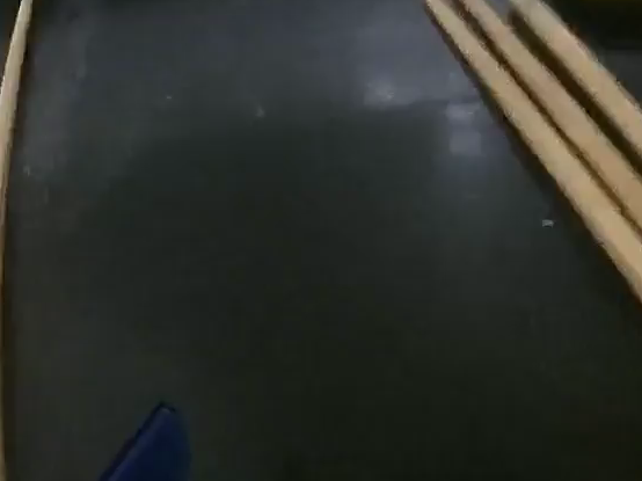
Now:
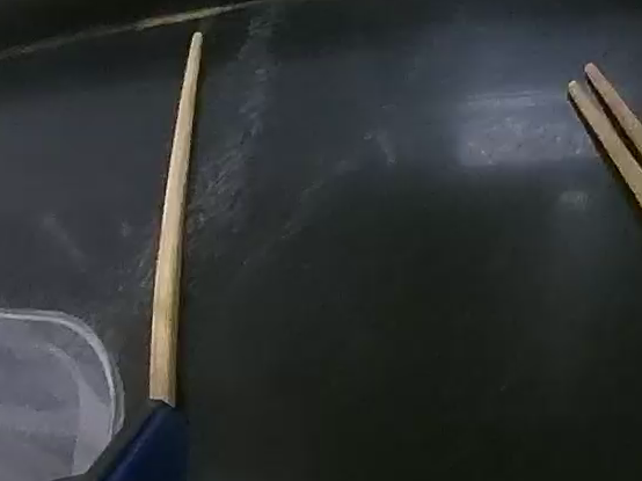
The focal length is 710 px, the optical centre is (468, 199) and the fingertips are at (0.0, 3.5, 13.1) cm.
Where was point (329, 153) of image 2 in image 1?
[164, 95]
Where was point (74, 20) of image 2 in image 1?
out of view
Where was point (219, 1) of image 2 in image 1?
out of view
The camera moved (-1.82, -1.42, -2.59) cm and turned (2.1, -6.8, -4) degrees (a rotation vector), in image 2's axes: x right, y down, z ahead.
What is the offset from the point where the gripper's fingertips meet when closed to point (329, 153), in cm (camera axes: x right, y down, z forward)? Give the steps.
Match in image 1: (164, 95)
Lens distortion: too large to triangulate
Estimated depth ≈ 21.8 cm
Right of the camera = (x − centre x) × depth ÷ focal length = (329 − 468) × 21.8 ÷ 710 = -4.3 cm
Down from the camera = (y − centre y) × depth ÷ focal length = (153 − 199) × 21.8 ÷ 710 = -1.4 cm
From the fingertips = (right, down, depth) − fingertips = (-4.3, -1.4, 21.8) − (0.0, 3.5, 13.1) = (-4.3, -4.9, 8.7) cm
Between the fingers? no
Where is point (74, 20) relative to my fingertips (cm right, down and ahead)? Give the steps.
Match in image 1: out of view, so can't triangulate
Estimated depth ≈ 24.3 cm
Right of the camera ≈ -15.5 cm
Down from the camera ≈ -7.1 cm
From the fingertips = (right, down, depth) − fingertips = (-15.5, -7.1, 24.3) − (0.0, 3.5, 13.1) = (-15.5, -10.6, 11.2) cm
Between the fingers? no
